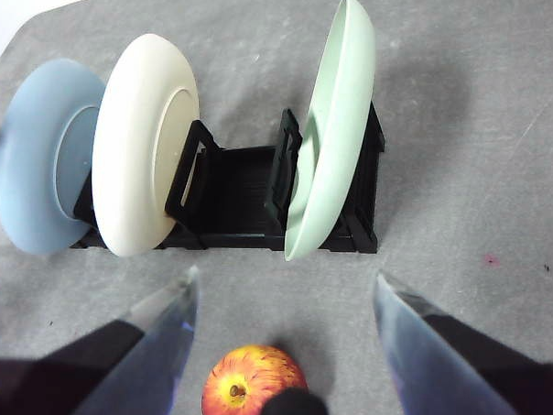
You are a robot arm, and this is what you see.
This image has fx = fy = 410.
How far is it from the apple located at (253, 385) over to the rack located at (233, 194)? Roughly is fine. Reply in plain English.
The distance from the apple located at (253, 385) to the rack located at (233, 194) is 0.22m.
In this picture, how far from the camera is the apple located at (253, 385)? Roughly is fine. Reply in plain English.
As far as I can tell, the apple located at (253, 385) is 0.28m from the camera.
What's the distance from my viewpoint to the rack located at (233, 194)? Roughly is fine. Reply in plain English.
The depth of the rack located at (233, 194) is 0.45m.
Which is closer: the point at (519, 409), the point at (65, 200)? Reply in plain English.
The nearer to the camera, of the point at (519, 409) and the point at (65, 200), is the point at (519, 409).
